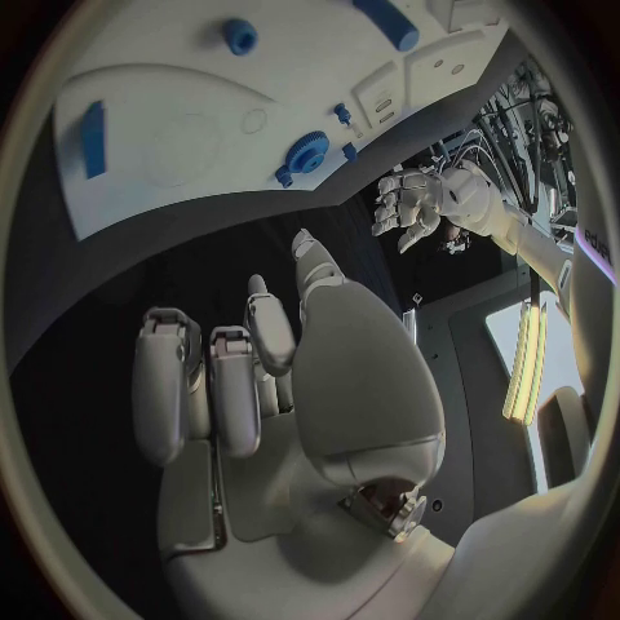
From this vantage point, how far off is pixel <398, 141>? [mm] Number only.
296

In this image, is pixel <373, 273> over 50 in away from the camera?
Yep

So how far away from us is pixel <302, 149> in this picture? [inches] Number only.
6.6

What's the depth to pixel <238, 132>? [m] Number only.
0.108

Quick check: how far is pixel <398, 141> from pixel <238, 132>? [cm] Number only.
38.4

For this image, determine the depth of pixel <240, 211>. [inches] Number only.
10.3

